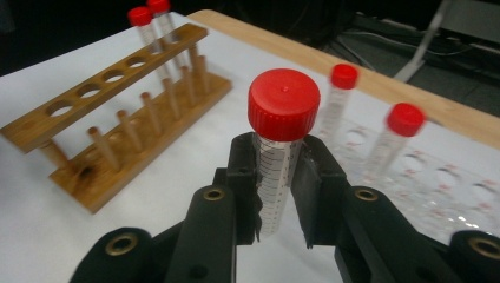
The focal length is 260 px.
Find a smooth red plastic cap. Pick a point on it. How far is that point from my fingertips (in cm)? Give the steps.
Where the fingertips would meet: pixel (269, 156), depth ~ 11.2 cm
Smooth red plastic cap: pixel (283, 91), depth ~ 6.1 cm
Ahead = object depth - fingertip depth = 6.1 - 11.2 = -5.1 cm
Right of the fingertips ~ -0.1 cm
Down from the fingertips ~ -1.8 cm
Straight-line distance = sqrt(ahead**2 + right**2 + down**2) = sqrt((-5.1)**2 + (-0.1)**2 + (-1.8)**2) = 5.4 cm
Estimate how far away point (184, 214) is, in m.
0.25
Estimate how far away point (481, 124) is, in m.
0.36
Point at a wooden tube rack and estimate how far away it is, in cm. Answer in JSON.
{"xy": [92, 176], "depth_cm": 26.4}
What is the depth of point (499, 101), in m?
1.29
